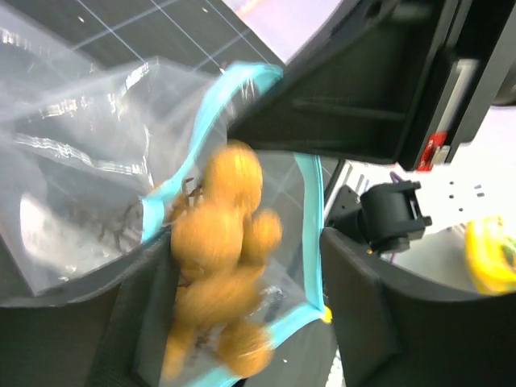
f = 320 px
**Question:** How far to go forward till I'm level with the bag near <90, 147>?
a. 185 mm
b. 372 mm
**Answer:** a.

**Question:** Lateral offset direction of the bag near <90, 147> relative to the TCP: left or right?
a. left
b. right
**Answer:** a.

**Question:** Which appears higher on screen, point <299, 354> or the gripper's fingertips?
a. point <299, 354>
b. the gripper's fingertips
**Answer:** b.

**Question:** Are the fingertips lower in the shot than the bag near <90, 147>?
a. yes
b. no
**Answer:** a.

